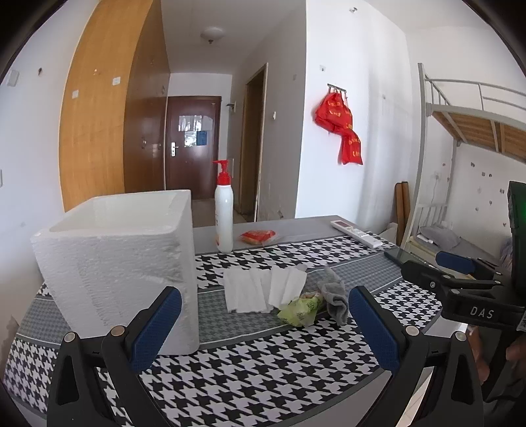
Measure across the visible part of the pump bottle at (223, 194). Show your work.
Real size ≈ 19.8 cm
Opposite edges: (222, 160), (225, 252)
Apparent size = √((225 − 222)² + (252 − 160)²) = 92 px
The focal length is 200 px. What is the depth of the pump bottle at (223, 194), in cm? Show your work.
Depth = focal length × real size ÷ apparent size = 200 × 19.8 ÷ 92 = 43.0 cm
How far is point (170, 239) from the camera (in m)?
0.14
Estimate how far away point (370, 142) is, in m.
1.60
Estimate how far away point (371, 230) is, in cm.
203.9
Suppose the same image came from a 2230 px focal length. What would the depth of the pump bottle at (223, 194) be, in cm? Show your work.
Depth = focal length × real size ÷ apparent size = 2230 × 19.8 ÷ 92 = 479.9 cm
